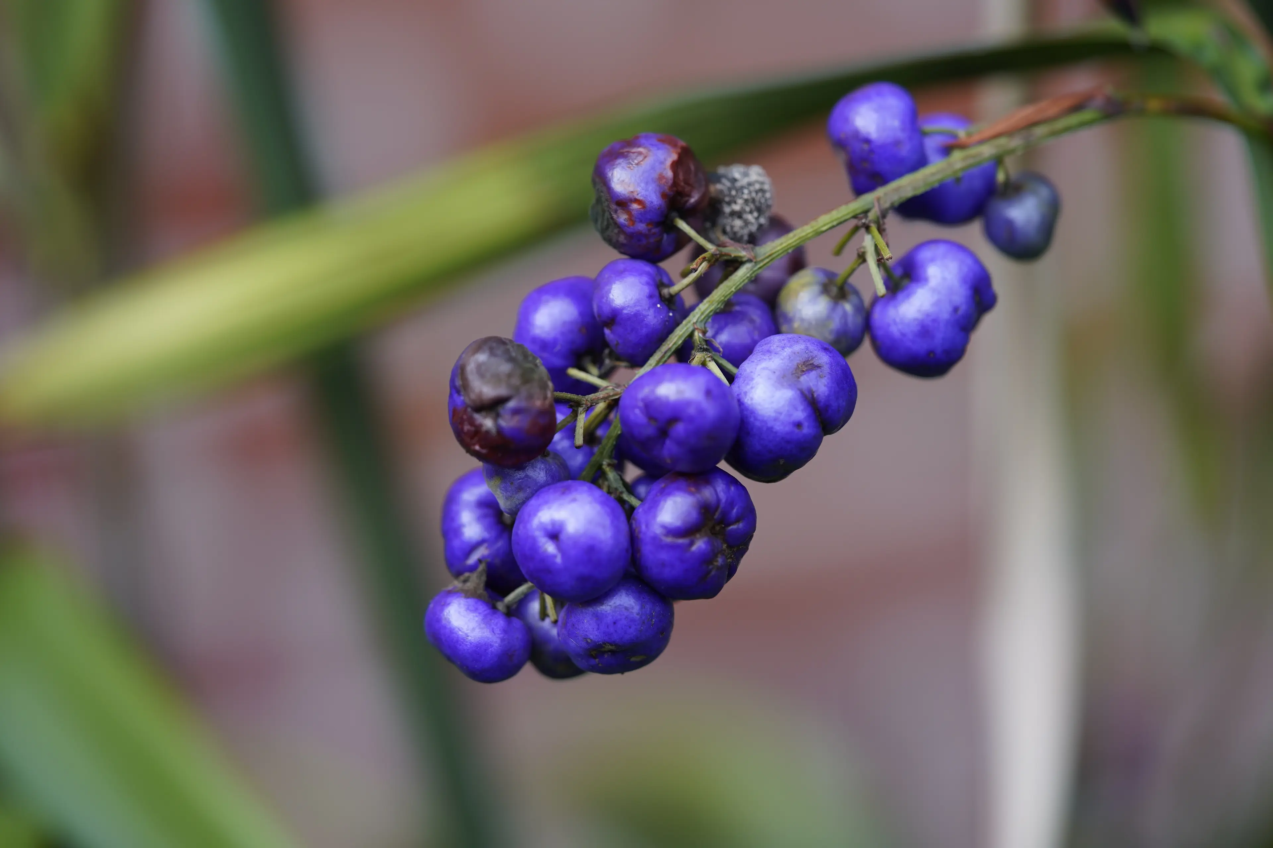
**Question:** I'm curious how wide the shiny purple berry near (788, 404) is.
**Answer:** 0.3 in.

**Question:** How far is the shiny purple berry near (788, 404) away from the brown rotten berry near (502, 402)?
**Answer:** 0.8 in.

